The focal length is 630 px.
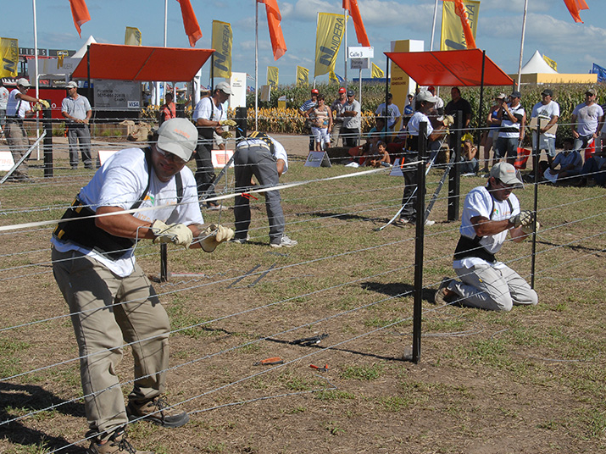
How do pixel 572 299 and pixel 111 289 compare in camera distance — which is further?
pixel 572 299

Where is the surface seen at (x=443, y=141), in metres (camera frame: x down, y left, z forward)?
(-1.33, -2.20, 9.85)

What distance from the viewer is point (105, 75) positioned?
16.8 metres

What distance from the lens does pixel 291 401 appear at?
3.94 meters

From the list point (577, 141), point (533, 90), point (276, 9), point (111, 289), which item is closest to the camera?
point (111, 289)

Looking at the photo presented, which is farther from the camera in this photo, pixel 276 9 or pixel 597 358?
pixel 276 9

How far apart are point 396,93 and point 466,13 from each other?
3.44 metres

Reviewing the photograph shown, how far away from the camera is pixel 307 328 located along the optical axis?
527cm

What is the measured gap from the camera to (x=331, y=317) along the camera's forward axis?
511cm

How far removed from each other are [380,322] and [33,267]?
3.91m

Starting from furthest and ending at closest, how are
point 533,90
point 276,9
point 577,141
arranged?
point 533,90 → point 276,9 → point 577,141

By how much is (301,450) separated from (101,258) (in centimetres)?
147

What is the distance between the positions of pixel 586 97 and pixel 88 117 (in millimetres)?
11338

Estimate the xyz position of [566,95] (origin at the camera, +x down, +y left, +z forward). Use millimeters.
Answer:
(-5078, -10156, 24297)

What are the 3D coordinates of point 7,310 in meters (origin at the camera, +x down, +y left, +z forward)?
(0.73, 2.60, 5.51)

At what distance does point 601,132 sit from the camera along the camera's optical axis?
14111mm

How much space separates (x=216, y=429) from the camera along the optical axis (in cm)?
361

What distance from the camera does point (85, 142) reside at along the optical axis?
1456 centimetres

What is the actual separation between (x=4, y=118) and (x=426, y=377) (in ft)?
40.6

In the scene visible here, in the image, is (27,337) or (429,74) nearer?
(27,337)

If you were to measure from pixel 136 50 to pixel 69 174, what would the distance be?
11.9ft

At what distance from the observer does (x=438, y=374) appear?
14.4ft

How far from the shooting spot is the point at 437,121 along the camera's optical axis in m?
9.55
